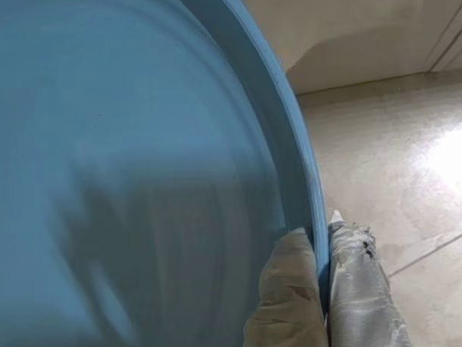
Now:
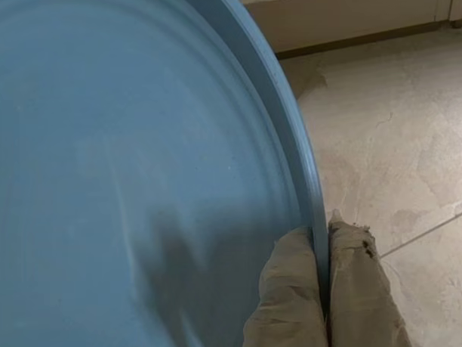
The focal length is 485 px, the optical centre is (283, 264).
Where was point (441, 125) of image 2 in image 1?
[421, 165]
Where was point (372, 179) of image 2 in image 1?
[359, 216]
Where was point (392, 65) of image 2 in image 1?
[375, 107]
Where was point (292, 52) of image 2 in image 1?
hidden
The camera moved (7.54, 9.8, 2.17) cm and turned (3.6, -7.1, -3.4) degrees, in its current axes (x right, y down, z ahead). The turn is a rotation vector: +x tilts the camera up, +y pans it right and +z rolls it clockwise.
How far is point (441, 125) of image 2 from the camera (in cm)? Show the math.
Match in image 1: (421, 165)
Lens distortion: small
Without the rotation = (421, 165) rotated by (-3.6, 7.1, 3.4) degrees = (492, 203)
Shift in y = 203 - 125 = 78 px
Pixels from centre = 203 - 264 = -61 px
Depth = (focal length · move down - pixels from centre · move ahead) / shift = (485 · 9.8 - (-61) · 2.17) / 78 = (4753 - (-132.37)) / 78 = 4885.37 / 78 = 62.6 cm
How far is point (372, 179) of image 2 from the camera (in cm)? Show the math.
Match in image 1: (359, 216)
Lens distortion: small
Without the rotation = (359, 216) rotated by (-3.6, 7.1, 3.4) degrees = (424, 252)
Shift in y = 252 - 179 = 73 px
Pixels from centre = 252 - 264 = -12 px
Depth = (focal length · move down - pixels from centre · move ahead) / shift = (485 · 9.8 - (-12) · 2.17) / 73 = (4753 - (-26.04)) / 73 = 4779.04 / 73 = 65.5 cm
